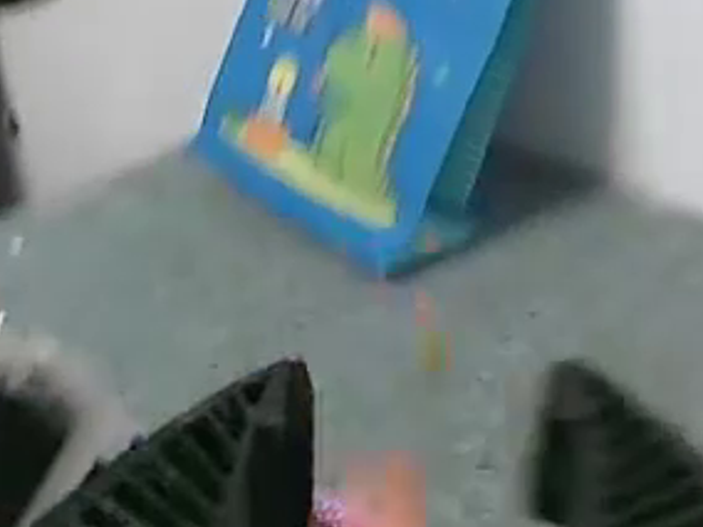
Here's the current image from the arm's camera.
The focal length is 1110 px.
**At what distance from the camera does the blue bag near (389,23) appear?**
0.572 m

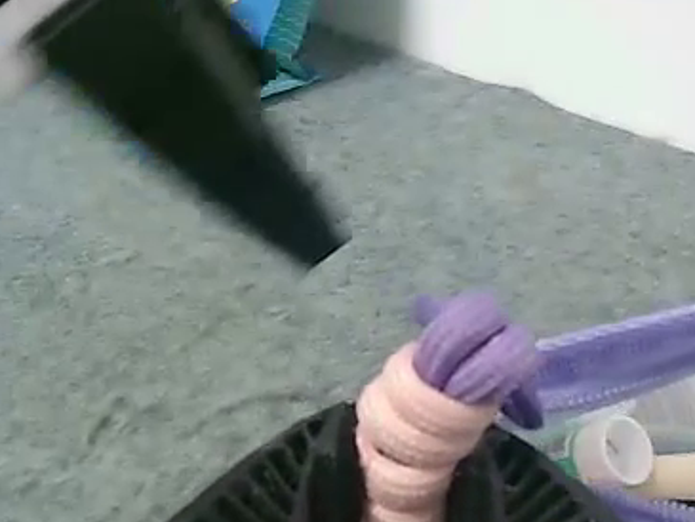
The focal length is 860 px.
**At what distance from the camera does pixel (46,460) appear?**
0.365 m

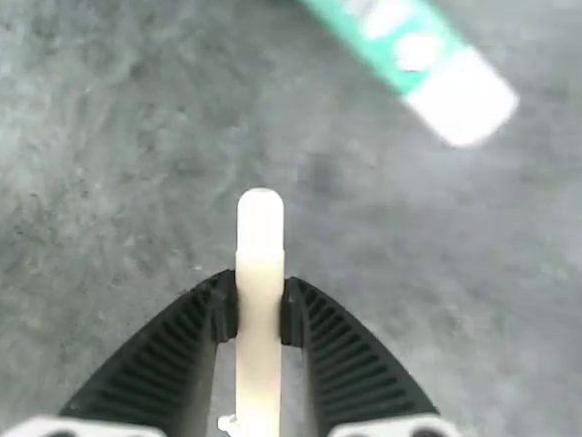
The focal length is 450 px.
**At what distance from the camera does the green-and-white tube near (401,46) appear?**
0.114 m

